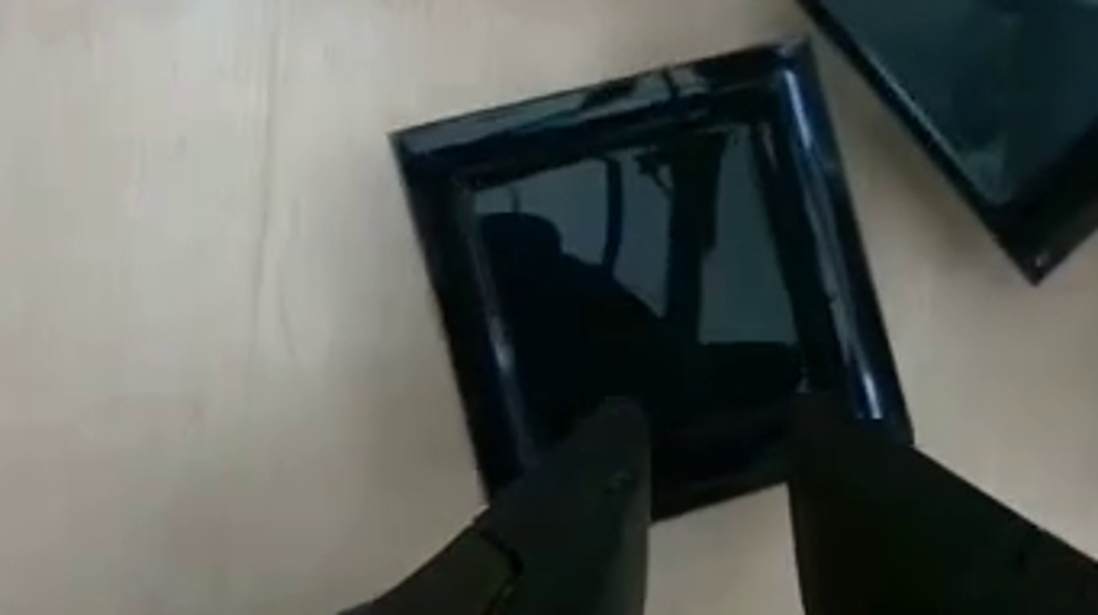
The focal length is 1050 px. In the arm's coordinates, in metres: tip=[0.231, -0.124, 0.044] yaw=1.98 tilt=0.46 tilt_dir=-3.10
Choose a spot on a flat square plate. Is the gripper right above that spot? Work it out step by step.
Flat square plate: at (655, 268)
Spot straight below the gripper: (592, 412)
Offset right in the picture ≈ 0.008 m
Offset up in the picture ≈ 0.023 m
Picture right, in the arm's axes = (cos(yaw), sin(yaw)) = (cos(1.98), sin(1.98)) = (-0.398, 0.917)
Picture up, in the arm's axes = (-sin(yaw), cos(yaw)) = (-0.917, -0.398)
Move = offset right * picture right + offset up * picture up = 0.008 * (-0.398, 0.917) + 0.023 * (-0.917, -0.398) = (-0.024, -0.002) m
New position = tip + move = (0.231, -0.124) + (-0.024, -0.002) = (0.207, -0.126) m
Length of the move = sqrt((-0.024)^2 + (-0.002)^2) = 0.024 m
Lined up (within 0.02 m)? 0.024 >= 0.02, so no
